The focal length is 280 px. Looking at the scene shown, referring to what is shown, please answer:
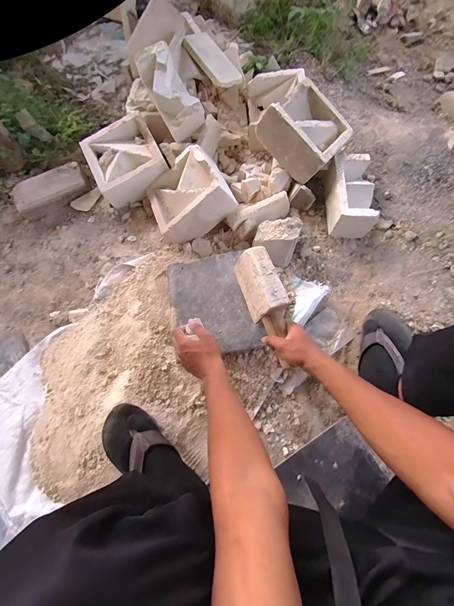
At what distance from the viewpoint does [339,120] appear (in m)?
0.787

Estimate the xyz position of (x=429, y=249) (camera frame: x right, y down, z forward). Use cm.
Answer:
(53.8, -14.1, 75.7)

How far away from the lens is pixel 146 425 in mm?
581

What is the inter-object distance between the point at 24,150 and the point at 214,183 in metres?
0.673

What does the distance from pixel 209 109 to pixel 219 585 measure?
1127 millimetres

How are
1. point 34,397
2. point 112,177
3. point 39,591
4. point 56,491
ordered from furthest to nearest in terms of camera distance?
point 112,177
point 34,397
point 56,491
point 39,591

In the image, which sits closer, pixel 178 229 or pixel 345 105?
pixel 178 229

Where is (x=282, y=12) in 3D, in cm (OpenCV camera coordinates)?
(21.8, -114.5, 112.2)

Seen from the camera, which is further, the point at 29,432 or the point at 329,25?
the point at 329,25

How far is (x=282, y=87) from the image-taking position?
2.977 feet

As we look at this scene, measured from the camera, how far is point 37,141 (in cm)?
95.6

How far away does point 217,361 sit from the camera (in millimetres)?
528

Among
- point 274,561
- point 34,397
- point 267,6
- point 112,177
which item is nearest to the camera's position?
point 274,561

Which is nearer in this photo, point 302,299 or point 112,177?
point 302,299

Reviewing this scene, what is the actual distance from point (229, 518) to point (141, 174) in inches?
31.40

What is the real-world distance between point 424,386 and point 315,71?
1.091 m

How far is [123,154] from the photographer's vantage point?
81.1 cm

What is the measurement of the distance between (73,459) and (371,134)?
1.201m

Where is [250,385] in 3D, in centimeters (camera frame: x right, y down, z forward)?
(5.4, 19.0, 65.2)

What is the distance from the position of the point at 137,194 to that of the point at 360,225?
633mm

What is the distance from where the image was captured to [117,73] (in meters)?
1.112

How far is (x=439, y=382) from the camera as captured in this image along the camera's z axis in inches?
15.79

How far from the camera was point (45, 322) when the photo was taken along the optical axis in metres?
0.773
